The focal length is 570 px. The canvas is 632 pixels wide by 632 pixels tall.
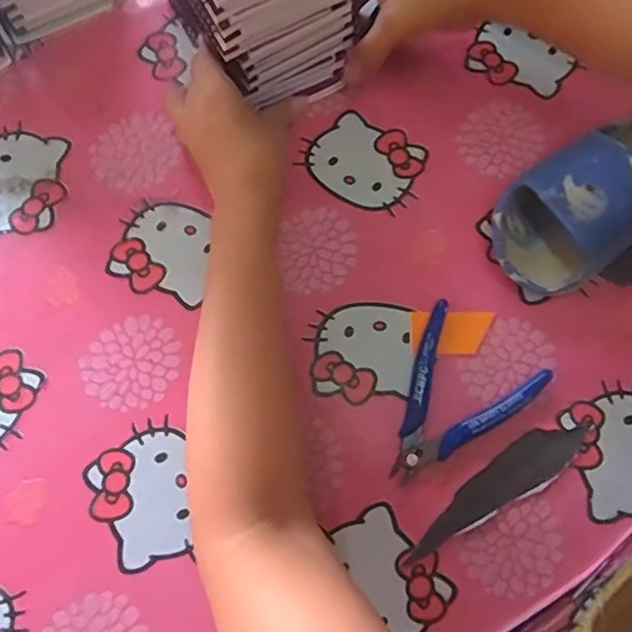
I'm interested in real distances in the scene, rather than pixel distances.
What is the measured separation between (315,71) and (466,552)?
1.163ft

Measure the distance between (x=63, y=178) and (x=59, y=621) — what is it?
29.8 centimetres

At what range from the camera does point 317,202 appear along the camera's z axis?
41.9 cm

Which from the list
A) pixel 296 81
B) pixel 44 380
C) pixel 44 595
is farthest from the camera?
pixel 296 81

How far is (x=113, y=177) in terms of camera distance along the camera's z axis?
422 mm

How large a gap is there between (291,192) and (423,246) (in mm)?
105

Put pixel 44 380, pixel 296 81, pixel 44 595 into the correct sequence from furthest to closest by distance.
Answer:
1. pixel 296 81
2. pixel 44 380
3. pixel 44 595

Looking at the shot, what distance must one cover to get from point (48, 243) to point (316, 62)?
237 millimetres

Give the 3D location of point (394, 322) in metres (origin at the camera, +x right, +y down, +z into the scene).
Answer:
(0.055, 0.004, 0.398)

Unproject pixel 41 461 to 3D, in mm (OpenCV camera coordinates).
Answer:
(-178, 95, 369)

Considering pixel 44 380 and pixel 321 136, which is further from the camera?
pixel 321 136

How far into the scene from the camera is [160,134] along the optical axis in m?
0.43

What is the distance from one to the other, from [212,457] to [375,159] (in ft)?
0.84

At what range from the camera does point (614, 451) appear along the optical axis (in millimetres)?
377

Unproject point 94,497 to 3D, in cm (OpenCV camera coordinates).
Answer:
(-14.1, 11.6, 36.1)

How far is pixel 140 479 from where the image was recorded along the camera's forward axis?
36.5 cm

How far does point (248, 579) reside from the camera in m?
0.26

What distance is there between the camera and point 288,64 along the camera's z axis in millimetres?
414

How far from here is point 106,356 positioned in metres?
0.39

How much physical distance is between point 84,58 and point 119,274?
184 millimetres

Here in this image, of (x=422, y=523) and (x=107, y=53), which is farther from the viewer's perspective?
(x=107, y=53)

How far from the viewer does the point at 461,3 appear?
1.191 ft

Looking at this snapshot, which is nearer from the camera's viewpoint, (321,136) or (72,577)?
(72,577)
